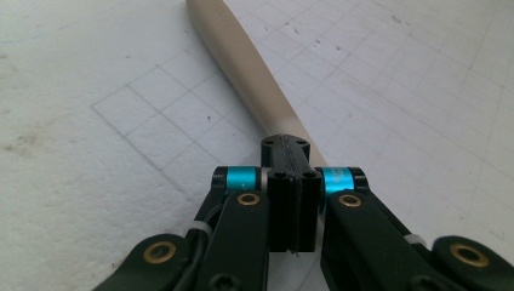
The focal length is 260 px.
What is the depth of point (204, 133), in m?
0.124
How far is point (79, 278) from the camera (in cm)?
8.7
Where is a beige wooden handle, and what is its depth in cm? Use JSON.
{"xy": [223, 35], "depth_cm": 14.4}
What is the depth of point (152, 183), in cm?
10.8
